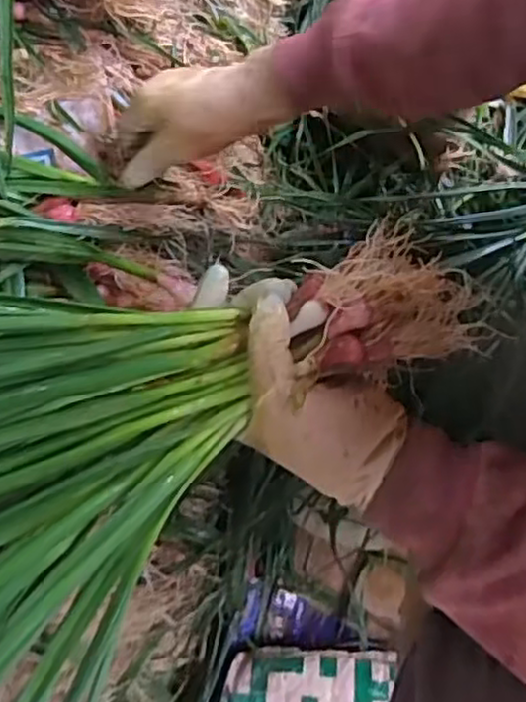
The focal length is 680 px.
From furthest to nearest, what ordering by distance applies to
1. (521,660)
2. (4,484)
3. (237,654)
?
(237,654) > (4,484) > (521,660)

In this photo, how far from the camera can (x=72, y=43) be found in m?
0.497

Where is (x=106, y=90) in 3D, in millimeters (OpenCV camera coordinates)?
(-129, -213, 527)

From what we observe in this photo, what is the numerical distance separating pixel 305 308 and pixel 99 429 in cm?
12.0

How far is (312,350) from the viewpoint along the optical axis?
0.359 m

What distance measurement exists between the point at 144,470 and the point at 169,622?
1.198 feet

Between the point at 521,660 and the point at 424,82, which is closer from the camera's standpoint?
the point at 521,660

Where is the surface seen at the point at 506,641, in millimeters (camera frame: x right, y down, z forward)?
(108, 120, 338)

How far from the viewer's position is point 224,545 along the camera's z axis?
712 millimetres

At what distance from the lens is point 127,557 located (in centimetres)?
36.8

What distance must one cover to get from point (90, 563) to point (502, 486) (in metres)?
0.197

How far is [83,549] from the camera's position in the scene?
0.363 m

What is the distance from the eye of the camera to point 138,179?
1.632ft

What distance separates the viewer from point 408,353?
0.381 m

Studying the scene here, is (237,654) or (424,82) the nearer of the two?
(424,82)

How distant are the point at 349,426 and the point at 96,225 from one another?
0.279m

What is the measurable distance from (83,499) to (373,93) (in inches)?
10.99

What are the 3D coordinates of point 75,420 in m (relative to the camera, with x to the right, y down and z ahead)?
(-0.093, 0.029, 0.369)

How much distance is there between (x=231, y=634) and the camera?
739mm

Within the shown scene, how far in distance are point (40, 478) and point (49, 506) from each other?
0.014m

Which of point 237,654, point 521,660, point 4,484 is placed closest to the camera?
point 521,660

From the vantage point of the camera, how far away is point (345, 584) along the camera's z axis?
30.63 inches

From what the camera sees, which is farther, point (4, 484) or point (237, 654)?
point (237, 654)
